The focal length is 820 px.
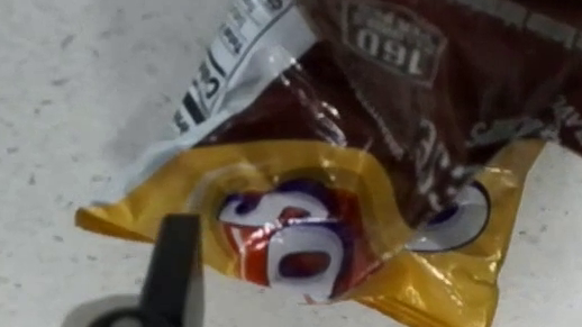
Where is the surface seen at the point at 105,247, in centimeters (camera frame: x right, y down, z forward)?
(-4.8, 2.2, 21.3)

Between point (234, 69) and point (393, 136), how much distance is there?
38 millimetres

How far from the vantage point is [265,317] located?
0.240 meters

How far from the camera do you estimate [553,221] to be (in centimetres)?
23.1

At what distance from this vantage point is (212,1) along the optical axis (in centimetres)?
17.3

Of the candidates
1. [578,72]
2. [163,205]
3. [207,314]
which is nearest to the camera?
[578,72]

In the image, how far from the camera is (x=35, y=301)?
8.73 inches

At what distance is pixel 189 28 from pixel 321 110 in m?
0.035

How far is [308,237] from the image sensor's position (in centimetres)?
17.4

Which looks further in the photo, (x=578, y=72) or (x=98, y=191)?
(x=98, y=191)

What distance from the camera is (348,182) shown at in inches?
6.65

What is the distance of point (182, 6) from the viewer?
0.172m

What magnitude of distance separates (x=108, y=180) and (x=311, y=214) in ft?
0.184

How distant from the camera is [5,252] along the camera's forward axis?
209 mm

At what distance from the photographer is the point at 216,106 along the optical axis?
0.577ft

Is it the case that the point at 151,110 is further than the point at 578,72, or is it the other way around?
the point at 151,110

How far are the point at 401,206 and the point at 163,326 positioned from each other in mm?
66

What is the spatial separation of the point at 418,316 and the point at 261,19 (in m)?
0.084

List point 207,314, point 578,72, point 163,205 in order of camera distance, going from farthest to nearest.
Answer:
point 207,314 > point 163,205 > point 578,72

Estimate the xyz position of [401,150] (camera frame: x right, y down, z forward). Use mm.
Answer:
(21, -3, 159)

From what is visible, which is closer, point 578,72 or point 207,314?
point 578,72

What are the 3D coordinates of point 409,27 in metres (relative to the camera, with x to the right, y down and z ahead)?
(0.021, -0.024, 0.145)

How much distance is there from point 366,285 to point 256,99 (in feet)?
0.181
